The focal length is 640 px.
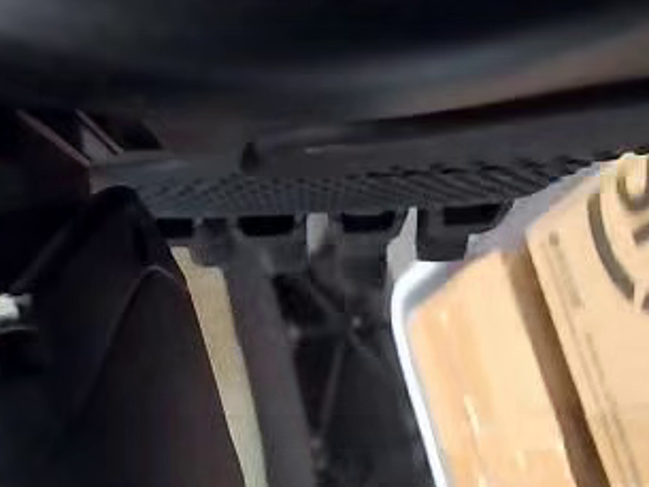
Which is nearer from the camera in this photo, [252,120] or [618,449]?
[252,120]

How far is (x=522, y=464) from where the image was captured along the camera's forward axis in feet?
1.180

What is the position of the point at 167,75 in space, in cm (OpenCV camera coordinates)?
(-1.2, -1.3, 5.2)

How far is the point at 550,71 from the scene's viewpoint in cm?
5.5

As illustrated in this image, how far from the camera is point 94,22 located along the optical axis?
4.8 cm

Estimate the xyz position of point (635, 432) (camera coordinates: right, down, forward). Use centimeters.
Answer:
(13.8, 8.5, 29.6)

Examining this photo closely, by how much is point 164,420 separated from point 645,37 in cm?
5.5

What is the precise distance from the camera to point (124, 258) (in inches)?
2.65

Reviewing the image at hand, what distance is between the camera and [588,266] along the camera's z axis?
0.313 m

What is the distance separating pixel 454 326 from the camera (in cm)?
40.7

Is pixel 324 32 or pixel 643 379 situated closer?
pixel 324 32

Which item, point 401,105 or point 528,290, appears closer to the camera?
point 401,105

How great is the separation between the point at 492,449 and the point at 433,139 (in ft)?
1.154

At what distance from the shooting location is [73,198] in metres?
0.064

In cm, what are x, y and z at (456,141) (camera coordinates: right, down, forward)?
(1.3, -1.0, 7.0)

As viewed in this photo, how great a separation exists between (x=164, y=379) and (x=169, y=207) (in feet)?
0.106

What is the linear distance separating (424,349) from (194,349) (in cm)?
38.0

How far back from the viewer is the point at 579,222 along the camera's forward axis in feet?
1.032

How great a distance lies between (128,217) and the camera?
7.0 centimetres

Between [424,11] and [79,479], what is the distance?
0.048 meters

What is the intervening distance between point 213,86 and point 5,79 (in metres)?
0.017
